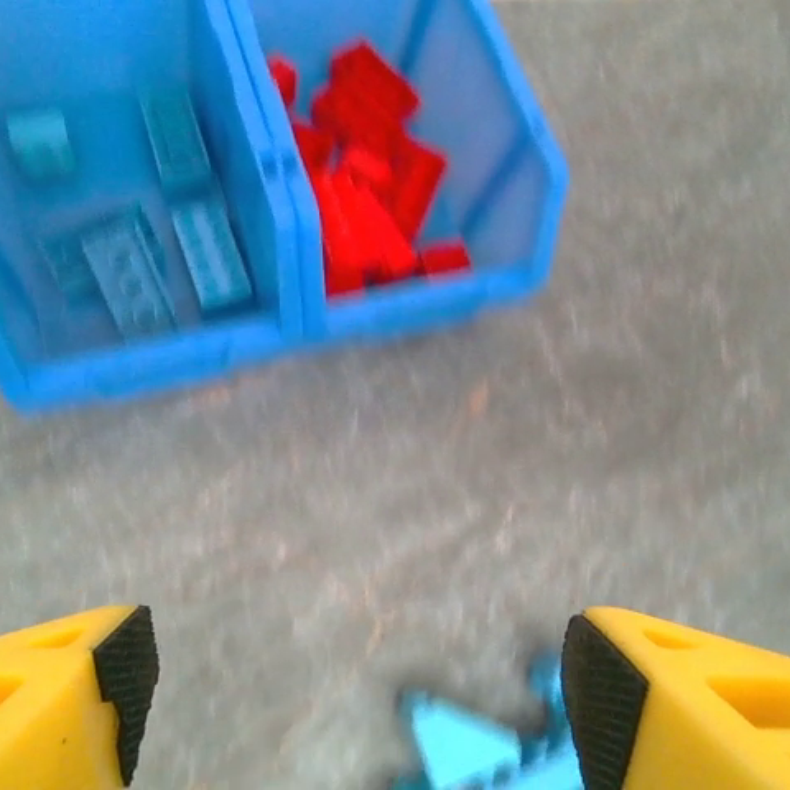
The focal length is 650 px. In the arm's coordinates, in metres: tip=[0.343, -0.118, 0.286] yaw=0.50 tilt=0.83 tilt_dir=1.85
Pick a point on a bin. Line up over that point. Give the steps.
Bin: at (162, 354)
Going straight down, the gripper lands at: (250, 634)
Offset right in the image ≈ -0.054 m
Offset up in the image ≈ 0.133 m
Image right, in the arm's axes = (cos(yaw), sin(yaw)) = (cos(0.50), sin(0.50)) = (0.878, 0.479)
Image up, in the arm's axes = (-sin(yaw), cos(yaw)) = (-0.479, 0.878)
Move = offset right × image right + offset up × image up = -0.054 × (0.878, 0.479) + 0.133 × (-0.479, 0.878) = (-0.111, 0.091) m
New position = tip + move = (0.343, -0.118) + (-0.111, 0.091) = (0.232, -0.027) m
Length of the move = √((-0.111)² + 0.091²) = 0.144 m
Lined up before moving (within 0.02 m)? 0.144 ≥ 0.02, so no
